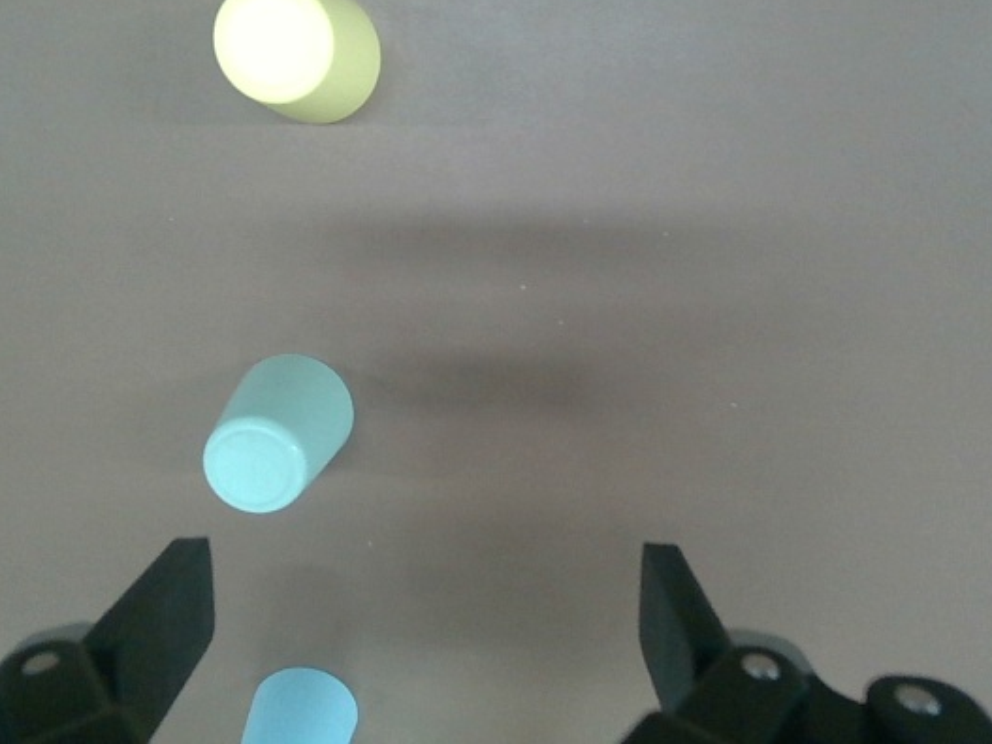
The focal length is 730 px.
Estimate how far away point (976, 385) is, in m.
0.45
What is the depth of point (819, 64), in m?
0.41
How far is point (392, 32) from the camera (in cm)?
41.5
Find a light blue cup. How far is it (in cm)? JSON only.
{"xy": [283, 424], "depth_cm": 38.7}
